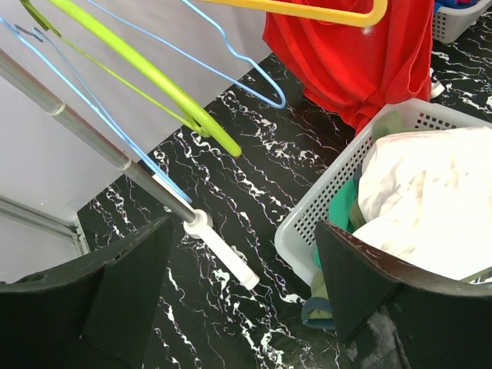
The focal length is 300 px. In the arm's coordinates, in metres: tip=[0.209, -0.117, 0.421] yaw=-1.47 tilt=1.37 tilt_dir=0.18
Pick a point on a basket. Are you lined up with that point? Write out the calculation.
Basket: pixel (294, 236)
Spot straight below the gripper: (326, 312)
Offset right in the image ≈ -0.031 m
Offset up in the image ≈ 0.110 m
Image right, in the arm's axes = (cos(yaw), sin(yaw)) = (cos(-1.47), sin(-1.47)) = (0.101, -0.995)
Image up, in the arm's axes = (-sin(yaw), cos(yaw)) = (0.995, 0.101)
Move = offset right × image right + offset up × image up = -0.031 × (0.101, -0.995) + 0.110 × (0.995, 0.101) = (0.106, 0.042) m
Target = tip + move = (0.209, -0.117) + (0.106, 0.042) = (0.315, -0.075) m
Length of the move = √(0.106² + 0.042²) = 0.114 m
Lined up (within 0.02 m)? 0.114 ≥ 0.02, so no
